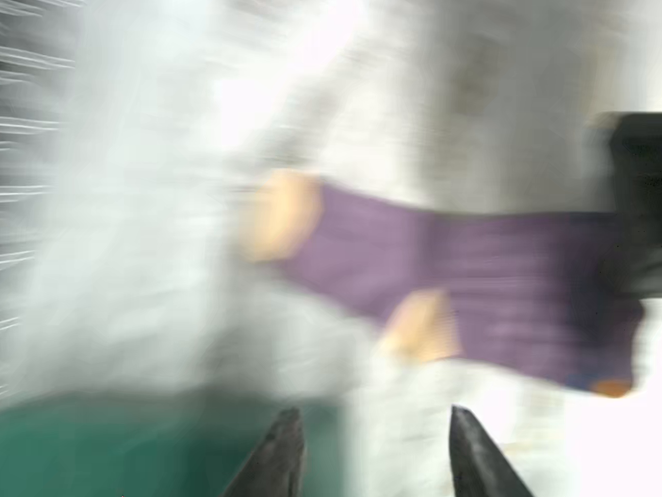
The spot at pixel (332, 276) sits 28.8 cm from the camera.
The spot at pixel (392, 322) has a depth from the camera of 26.3 cm.
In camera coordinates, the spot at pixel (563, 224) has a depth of 21.4 cm.
